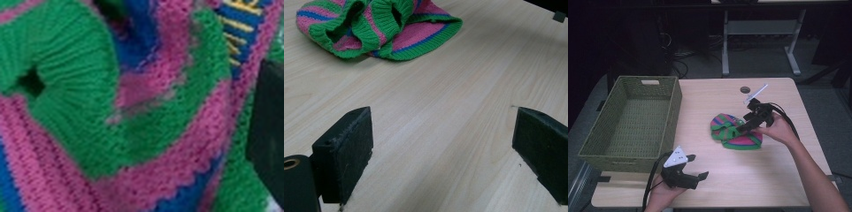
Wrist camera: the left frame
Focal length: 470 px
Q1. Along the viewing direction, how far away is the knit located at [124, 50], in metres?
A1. 0.150

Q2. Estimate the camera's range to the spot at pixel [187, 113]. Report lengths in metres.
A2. 0.146

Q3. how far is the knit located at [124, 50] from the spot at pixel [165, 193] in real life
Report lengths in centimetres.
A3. 4.5

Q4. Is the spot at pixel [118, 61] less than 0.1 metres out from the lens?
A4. No.

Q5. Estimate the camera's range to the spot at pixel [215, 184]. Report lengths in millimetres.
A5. 149

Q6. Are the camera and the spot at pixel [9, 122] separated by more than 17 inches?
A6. No.

